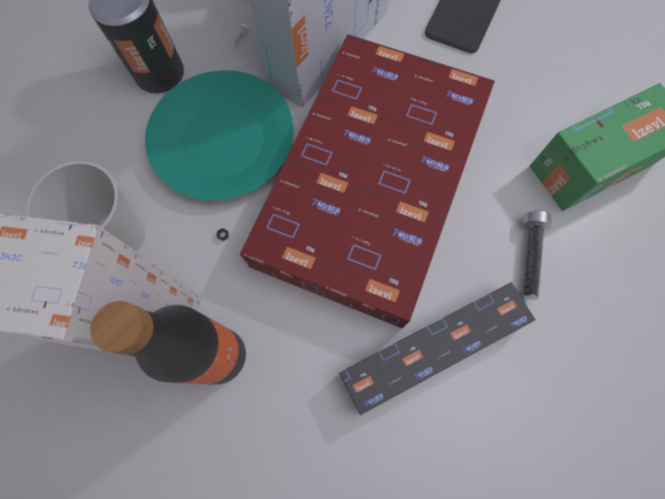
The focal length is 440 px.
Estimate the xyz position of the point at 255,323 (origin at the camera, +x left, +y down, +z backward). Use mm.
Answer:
(85, 81, -489)

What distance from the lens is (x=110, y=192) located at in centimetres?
48.8

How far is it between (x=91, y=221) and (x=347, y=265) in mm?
304

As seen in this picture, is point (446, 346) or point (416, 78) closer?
point (446, 346)

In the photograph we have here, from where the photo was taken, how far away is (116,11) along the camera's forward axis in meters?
0.47

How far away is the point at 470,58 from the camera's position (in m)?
0.59

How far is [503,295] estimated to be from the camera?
17.91 inches

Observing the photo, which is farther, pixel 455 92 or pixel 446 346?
pixel 455 92

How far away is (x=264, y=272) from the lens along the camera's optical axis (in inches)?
19.56

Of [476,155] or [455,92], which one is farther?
[476,155]

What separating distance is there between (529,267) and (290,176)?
279 mm

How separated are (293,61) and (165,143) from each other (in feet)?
0.62

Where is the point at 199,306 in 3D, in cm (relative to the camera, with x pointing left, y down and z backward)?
(14.8, 6.4, -49.6)

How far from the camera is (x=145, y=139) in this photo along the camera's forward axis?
0.54 meters

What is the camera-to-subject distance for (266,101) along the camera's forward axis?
1.837 feet

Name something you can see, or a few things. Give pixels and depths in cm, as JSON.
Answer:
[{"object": "cup", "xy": [86, 201], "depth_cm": 49.2}, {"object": "box", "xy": [370, 180], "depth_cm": 47.9}]

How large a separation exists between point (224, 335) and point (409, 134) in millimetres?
292

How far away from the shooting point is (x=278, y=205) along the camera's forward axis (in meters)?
0.47
